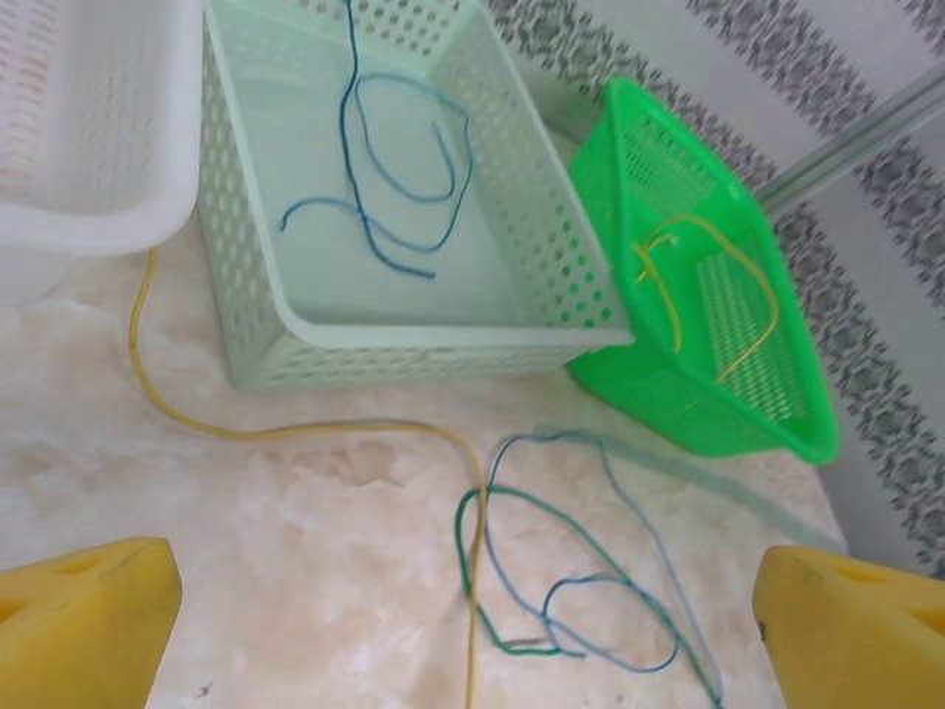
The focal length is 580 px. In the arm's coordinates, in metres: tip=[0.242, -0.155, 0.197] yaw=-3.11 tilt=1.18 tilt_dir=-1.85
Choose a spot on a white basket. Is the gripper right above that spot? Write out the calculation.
White basket: at (523, 299)
Spot straight below the gripper: (161, 680)
Offset right in the picture: about 0.184 m
Offset up in the picture: about 0.277 m
Picture right, in the arm's axes = (cos(yaw), sin(yaw)) = (cos(-3.11), sin(-3.11)) = (-1.000, -0.032)
Picture up, in the arm's axes = (-sin(yaw), cos(yaw)) = (0.032, -1.000)
Move = offset right * picture right + offset up * picture up = 0.184 * (-1.000, -0.032) + 0.277 * (0.032, -1.000) = (-0.175, -0.283) m
New position = tip + move = (0.242, -0.155) + (-0.175, -0.283) = (0.067, -0.438) m
Distance to move = sqrt((-0.175)^2 + (-0.283)^2) = 0.333 m
Lined up (within 0.02 m)? 0.333 >= 0.02, so no
